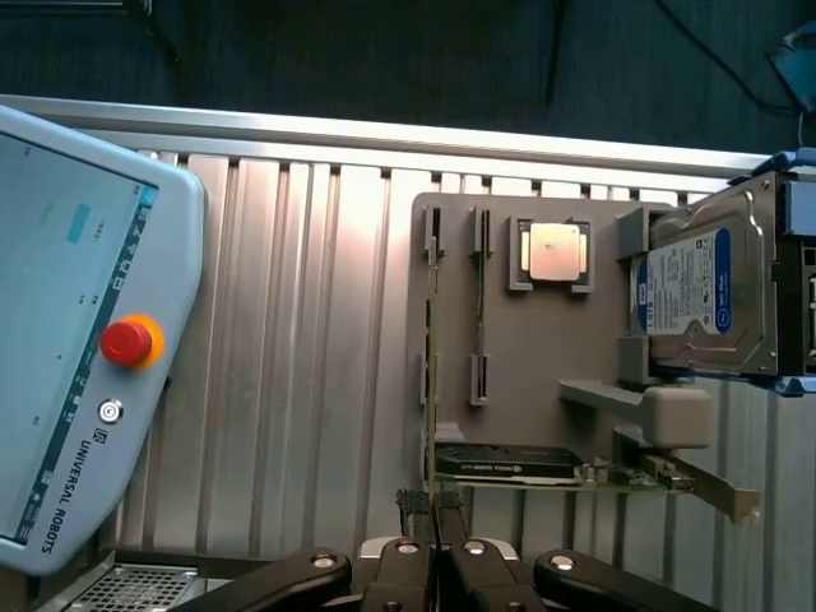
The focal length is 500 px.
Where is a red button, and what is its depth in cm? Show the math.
Pixel: (125, 344)
Edge pixels: (126, 321), (126, 366)
Size in the image = 366 − 321 = 45 px
Real size ≈ 2.9 cm
Depth = focal length × real size ÷ size in the image = 500 × 2.9 ÷ 45 = 32.2 cm
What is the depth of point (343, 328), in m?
0.39
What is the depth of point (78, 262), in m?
0.35
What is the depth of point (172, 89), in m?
1.24
